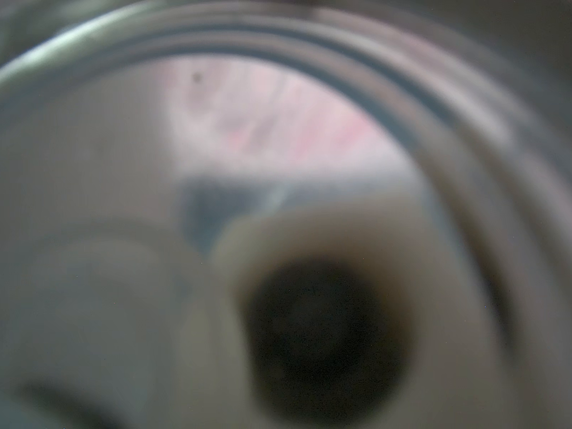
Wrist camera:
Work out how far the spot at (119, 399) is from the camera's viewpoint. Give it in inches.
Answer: Estimated at 3.1 in.
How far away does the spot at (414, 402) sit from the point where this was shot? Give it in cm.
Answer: I'd say 8.7 cm.
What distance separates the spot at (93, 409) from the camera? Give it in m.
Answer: Looks like 0.063 m.
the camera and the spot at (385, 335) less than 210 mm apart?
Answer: yes
